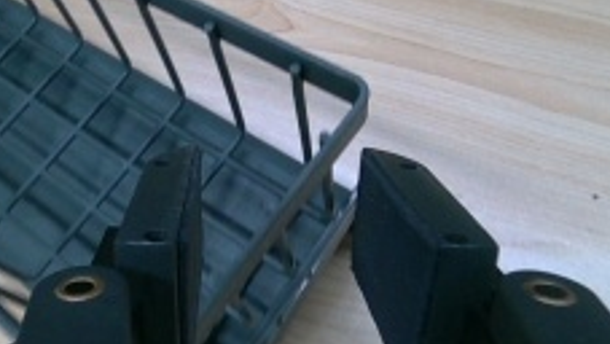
Where along the depth axis is the point at (100, 65), counting from the camera? I need it in inches. Leave out the unit. 10.0
Figure out the depth difference between the point at (415, 135) and the closer point at (468, 321)
I need it in inches. Leave out the unit. 6.5
Please report the distance between the lens and the point at (197, 68). I need it in inches. Leave out the unit. 10.6
Camera distance of the point at (278, 114)? I need it in inches. Leave out the unit. 10.0
Say the depth of the point at (240, 186). I need it in inches. Leave out the unit. 8.7
So how far away from us is the point at (455, 194) in this picture? I need it in inches. Leave out the unit. 9.1
